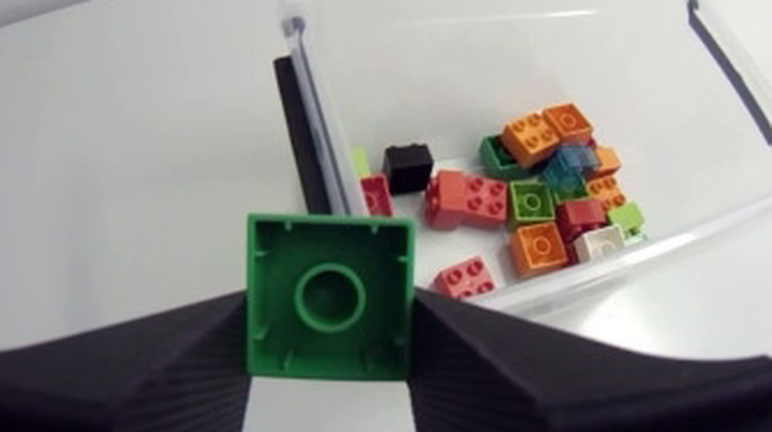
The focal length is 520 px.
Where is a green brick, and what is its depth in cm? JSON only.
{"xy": [331, 262], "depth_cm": 9.9}
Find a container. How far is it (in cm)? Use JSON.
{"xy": [444, 42], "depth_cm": 30.8}
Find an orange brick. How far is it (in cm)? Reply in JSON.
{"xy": [537, 246], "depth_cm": 34.9}
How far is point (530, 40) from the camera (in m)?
0.32
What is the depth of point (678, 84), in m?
0.31
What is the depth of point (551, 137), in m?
0.36
